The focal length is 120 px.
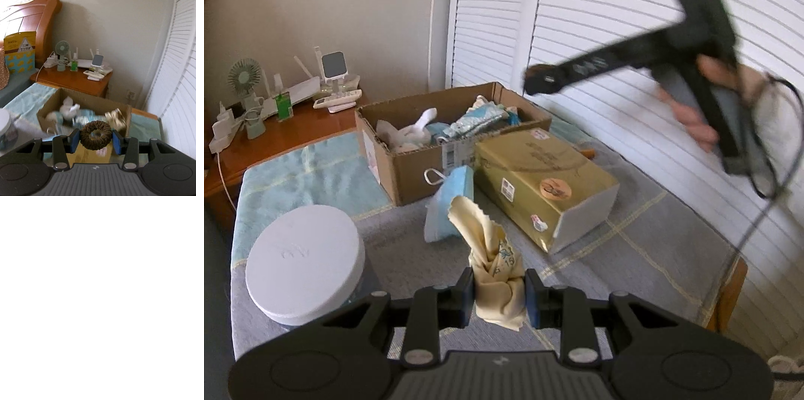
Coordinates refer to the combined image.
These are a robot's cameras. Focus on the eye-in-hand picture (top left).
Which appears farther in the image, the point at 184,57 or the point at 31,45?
the point at 31,45

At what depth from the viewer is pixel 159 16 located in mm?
606

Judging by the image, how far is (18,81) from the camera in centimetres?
64.3

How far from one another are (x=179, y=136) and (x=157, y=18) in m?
0.80

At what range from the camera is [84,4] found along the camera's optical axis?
0.70 meters

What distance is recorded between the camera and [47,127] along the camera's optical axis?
0.27 metres

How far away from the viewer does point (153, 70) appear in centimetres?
81.6

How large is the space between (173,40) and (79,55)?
0.72 m

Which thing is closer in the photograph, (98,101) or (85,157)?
(85,157)

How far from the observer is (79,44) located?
0.89 m

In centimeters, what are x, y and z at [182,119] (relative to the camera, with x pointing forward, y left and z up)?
(27.2, -24.5, -5.9)

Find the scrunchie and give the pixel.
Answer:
[95, 135]

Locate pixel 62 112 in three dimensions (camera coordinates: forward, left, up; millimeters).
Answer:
(312, 98, -39)

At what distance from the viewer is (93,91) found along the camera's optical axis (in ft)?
2.04

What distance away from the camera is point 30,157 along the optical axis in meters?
0.06

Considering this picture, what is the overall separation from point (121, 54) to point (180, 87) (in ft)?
1.98

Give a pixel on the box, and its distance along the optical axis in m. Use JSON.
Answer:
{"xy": [129, 113], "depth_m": 0.311}

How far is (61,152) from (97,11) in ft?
3.13

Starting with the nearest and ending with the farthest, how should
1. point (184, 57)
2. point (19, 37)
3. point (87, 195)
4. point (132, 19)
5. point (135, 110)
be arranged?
point (87, 195) < point (184, 57) < point (135, 110) < point (19, 37) < point (132, 19)
